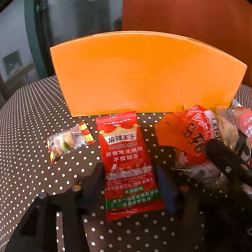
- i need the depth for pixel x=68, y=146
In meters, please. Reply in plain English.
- The camera sees pixel x=68, y=146 at a depth of 0.144 m.
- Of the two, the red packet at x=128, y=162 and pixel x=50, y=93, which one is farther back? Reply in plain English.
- Looking at the red packet at x=128, y=162 and pixel x=50, y=93, the one further back is pixel x=50, y=93.
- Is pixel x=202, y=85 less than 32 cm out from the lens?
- Yes.
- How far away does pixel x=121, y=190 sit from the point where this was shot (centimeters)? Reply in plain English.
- The camera is separated from pixel x=121, y=190 by 10.2 cm.
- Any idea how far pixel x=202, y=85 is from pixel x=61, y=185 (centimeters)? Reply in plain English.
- Pixel x=202, y=85 and pixel x=61, y=185 are 21.7 cm apart.
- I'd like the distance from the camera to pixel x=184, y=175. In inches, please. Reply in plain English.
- Pixel x=184, y=175 is at a depth of 4.5 in.
